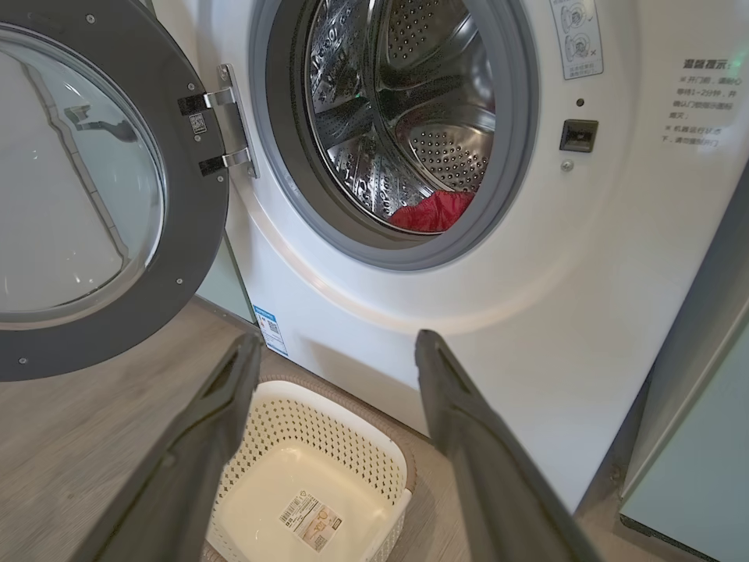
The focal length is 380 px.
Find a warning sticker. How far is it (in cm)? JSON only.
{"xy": [308, 517], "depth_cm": 53.6}
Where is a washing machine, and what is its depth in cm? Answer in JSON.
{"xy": [62, 129], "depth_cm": 38.4}
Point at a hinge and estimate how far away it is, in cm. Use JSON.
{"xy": [221, 100], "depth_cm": 46.8}
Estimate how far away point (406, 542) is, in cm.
50.0
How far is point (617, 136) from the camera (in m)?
0.250
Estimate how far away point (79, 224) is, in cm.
43.2
